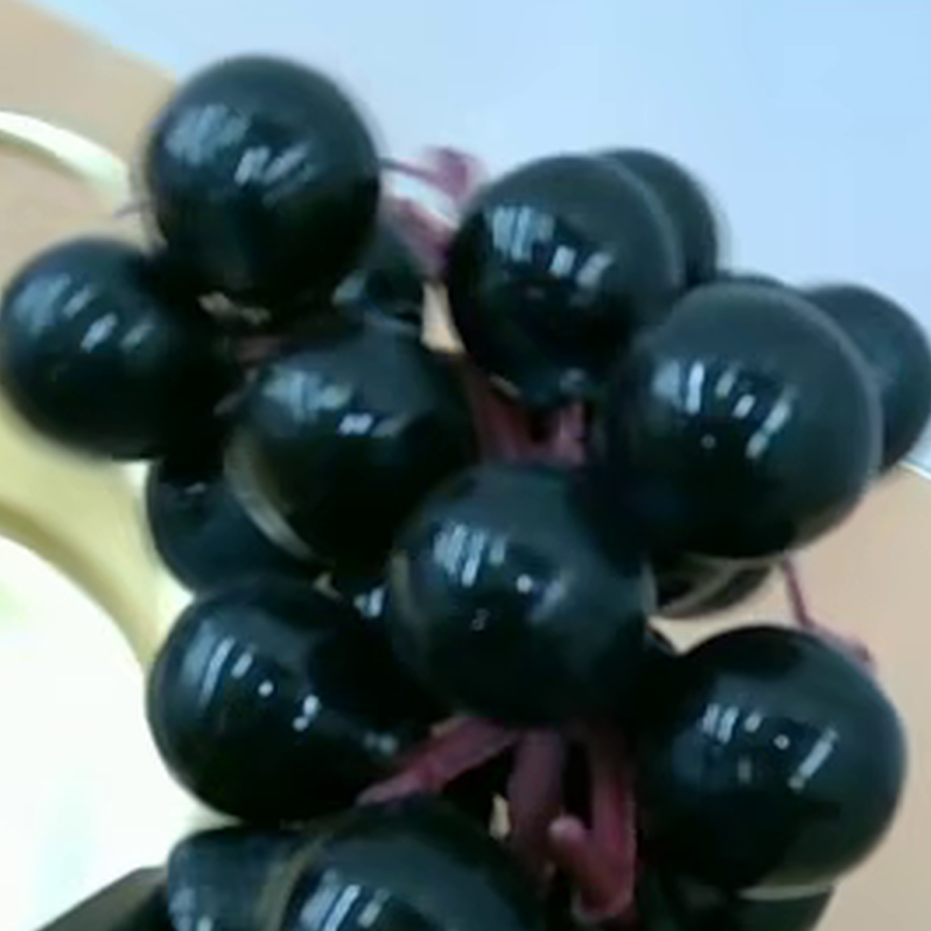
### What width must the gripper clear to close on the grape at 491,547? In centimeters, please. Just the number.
2.0

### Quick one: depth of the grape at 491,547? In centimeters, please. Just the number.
9.9

